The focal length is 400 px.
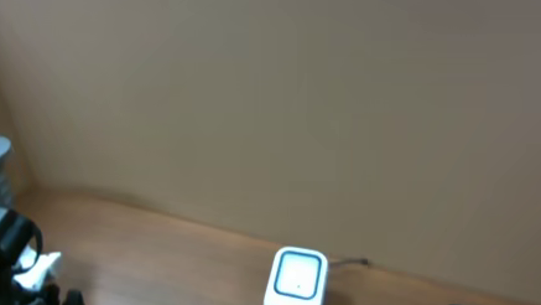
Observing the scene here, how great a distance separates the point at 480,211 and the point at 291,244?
1.172ft

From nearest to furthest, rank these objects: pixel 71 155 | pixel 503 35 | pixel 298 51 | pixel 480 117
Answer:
pixel 503 35, pixel 480 117, pixel 298 51, pixel 71 155

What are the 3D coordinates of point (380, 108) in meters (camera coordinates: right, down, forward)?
(0.165, -0.065, 0.622)

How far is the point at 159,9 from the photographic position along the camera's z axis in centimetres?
68.1

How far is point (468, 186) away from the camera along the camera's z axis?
63.0 cm

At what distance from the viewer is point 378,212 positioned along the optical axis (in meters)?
0.715

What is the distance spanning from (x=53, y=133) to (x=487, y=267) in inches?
38.06

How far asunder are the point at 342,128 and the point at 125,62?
1.403 ft

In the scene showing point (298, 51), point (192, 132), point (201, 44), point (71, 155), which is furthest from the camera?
point (71, 155)

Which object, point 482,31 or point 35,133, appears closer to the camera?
point 482,31

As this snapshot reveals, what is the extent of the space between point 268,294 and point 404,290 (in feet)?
0.854

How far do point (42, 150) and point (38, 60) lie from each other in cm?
26.5

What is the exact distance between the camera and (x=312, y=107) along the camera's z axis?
2.179 feet

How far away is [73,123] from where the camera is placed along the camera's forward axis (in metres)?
0.910

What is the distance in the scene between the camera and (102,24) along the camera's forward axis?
740mm

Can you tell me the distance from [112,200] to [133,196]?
81 millimetres

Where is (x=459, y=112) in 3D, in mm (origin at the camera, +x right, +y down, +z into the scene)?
(265, -55, 583)

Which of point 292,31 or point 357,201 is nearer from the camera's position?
point 292,31

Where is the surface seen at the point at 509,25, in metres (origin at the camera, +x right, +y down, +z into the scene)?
(0.289, -0.153, 0.513)

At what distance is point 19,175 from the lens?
103.6 cm

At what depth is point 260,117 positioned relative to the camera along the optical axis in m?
0.712

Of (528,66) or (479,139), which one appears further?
(479,139)

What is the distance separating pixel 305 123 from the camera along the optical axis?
68.4 cm
